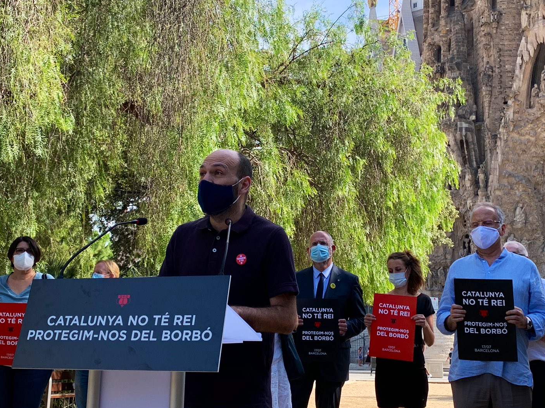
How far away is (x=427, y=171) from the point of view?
14357 mm

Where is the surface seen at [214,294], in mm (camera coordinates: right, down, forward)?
(-202, 314, 2814)

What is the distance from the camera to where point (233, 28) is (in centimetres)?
894

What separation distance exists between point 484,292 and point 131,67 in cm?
512

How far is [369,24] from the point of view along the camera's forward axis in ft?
48.0

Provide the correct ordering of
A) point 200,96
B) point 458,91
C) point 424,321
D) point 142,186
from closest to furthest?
point 424,321 < point 200,96 < point 142,186 < point 458,91

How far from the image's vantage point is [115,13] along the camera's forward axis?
28.3 feet

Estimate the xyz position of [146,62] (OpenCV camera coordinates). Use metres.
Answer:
(-1.34, -1.51, 8.54)

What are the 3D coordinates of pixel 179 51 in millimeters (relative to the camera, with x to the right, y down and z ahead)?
(-926, -1522, 7984)

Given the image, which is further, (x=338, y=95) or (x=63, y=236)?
(x=338, y=95)

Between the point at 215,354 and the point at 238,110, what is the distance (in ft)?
23.9

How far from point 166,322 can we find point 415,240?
12033 millimetres

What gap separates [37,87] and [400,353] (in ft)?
12.7

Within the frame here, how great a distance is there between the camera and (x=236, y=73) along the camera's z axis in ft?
29.8

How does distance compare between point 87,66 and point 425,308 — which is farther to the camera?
point 87,66

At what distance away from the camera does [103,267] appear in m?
7.23

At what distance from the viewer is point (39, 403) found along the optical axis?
549cm

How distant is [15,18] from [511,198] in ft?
108

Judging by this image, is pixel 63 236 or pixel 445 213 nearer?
pixel 63 236

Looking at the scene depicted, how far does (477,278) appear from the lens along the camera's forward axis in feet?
16.0

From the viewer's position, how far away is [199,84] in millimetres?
8192

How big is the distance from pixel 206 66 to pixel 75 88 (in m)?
1.41

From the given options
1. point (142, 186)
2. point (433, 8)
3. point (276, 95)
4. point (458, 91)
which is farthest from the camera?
point (433, 8)
